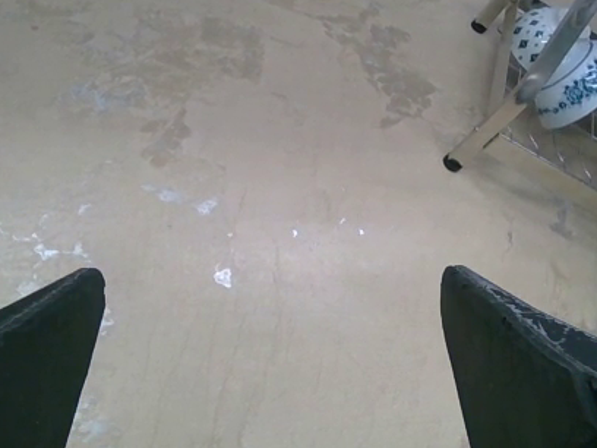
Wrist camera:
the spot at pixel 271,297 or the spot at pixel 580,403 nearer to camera the spot at pixel 580,403
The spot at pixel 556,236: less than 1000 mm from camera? yes
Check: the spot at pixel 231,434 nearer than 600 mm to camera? yes
